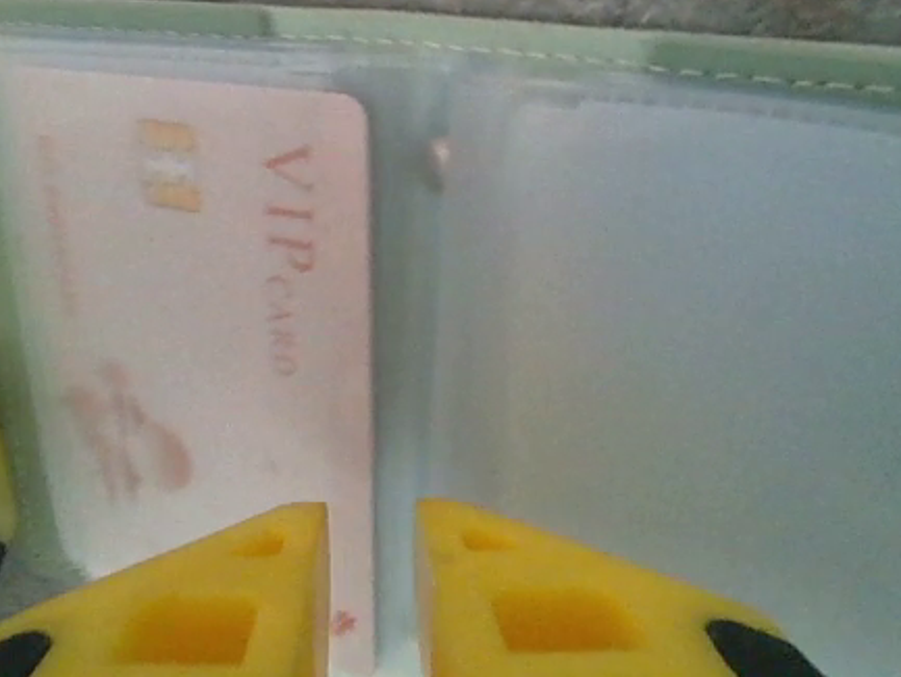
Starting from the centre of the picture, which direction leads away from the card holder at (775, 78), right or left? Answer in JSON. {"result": "left"}
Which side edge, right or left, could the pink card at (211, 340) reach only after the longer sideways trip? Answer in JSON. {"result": "right"}
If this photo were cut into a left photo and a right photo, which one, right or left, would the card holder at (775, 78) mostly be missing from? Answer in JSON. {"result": "left"}
